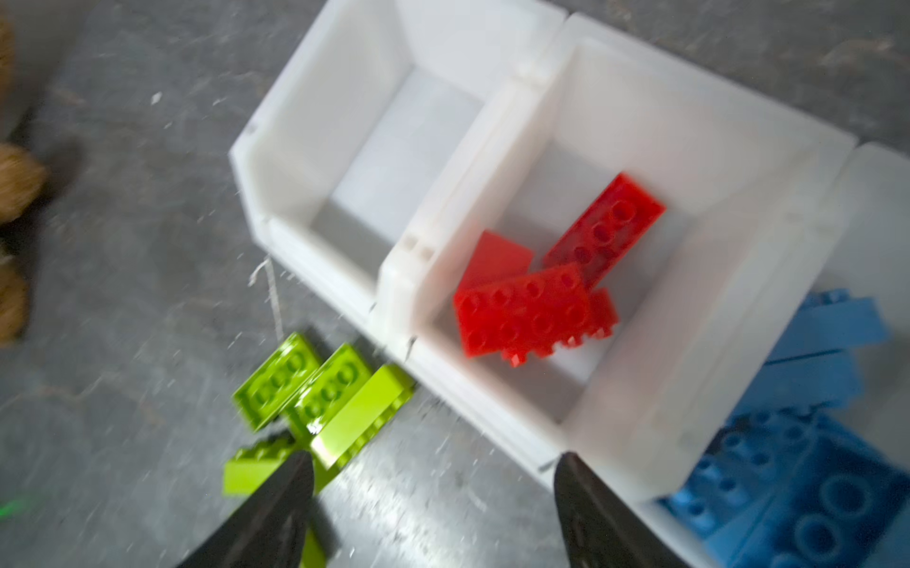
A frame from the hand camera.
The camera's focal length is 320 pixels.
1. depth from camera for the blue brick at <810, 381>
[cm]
14.7 centimetres.
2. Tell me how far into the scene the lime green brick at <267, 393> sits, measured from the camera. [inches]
8.9 inches.
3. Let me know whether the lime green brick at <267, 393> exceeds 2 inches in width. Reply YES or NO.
NO.
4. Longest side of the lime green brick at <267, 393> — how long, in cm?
6.8 centimetres.
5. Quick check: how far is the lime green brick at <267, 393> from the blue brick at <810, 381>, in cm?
30.6 centimetres.
